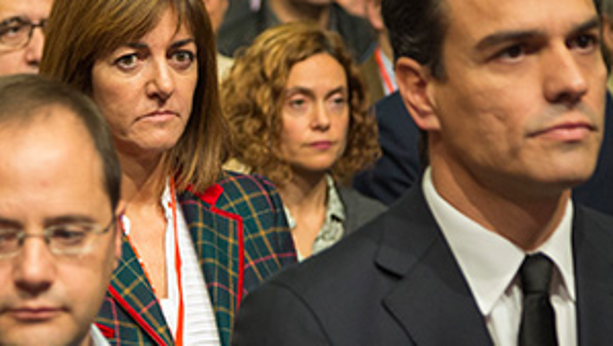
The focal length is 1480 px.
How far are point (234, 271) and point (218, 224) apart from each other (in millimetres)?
106

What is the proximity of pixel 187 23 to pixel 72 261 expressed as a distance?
3.51 ft

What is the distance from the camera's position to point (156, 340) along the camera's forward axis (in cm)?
265

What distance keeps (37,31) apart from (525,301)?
249 cm

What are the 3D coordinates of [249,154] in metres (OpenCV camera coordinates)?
(-0.17, -0.05, 4.42)

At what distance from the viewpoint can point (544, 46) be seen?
2.05m

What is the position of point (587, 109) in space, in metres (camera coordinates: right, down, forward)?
(0.38, -0.08, 2.03)

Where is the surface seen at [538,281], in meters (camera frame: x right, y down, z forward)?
(0.32, 0.15, 2.09)

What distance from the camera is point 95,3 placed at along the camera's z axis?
280 centimetres

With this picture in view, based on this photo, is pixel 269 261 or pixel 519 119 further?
pixel 269 261

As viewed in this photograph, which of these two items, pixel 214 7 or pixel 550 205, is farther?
pixel 214 7

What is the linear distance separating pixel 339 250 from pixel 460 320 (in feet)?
0.64

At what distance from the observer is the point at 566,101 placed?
6.66 feet

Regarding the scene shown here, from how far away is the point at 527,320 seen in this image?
207 cm

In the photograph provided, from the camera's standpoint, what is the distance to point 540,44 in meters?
2.05

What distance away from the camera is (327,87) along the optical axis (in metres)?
4.56

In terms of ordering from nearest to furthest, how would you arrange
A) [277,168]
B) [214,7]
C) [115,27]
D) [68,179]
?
[68,179]
[115,27]
[277,168]
[214,7]

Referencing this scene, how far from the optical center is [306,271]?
205cm

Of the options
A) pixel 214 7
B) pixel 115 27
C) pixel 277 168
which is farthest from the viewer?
pixel 214 7

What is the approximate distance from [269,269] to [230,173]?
10.7 inches

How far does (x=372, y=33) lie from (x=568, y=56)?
457 cm

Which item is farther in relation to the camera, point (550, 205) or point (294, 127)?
point (294, 127)

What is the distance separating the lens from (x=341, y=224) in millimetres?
4454
